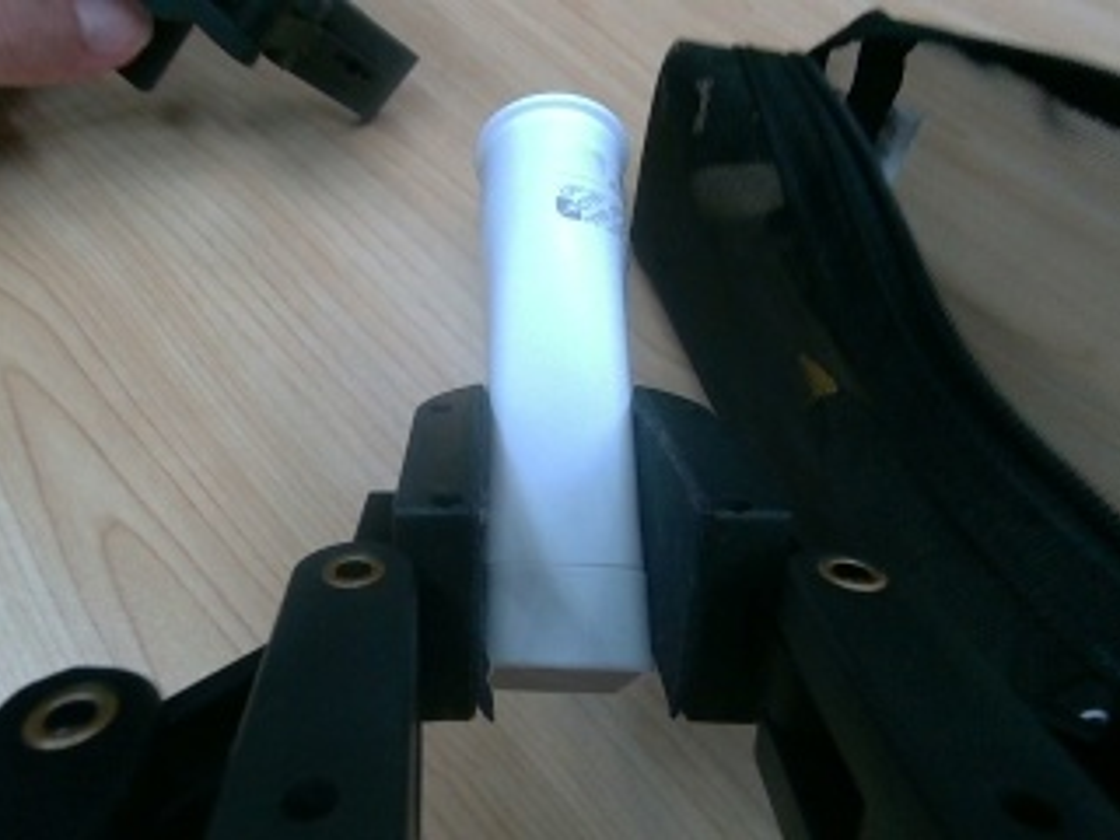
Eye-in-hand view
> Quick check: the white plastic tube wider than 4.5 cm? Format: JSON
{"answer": false}
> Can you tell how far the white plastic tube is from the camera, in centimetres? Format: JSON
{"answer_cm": 9.1}
